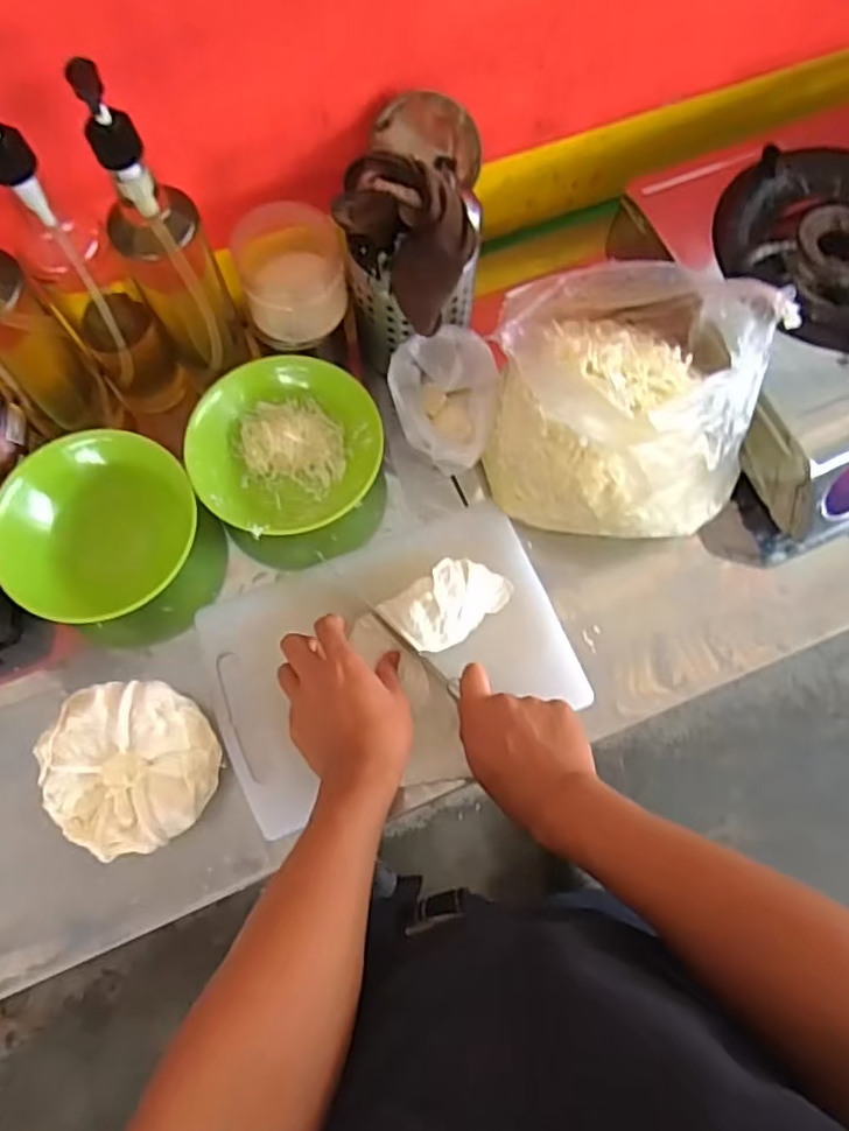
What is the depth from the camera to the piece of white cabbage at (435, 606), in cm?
63.2
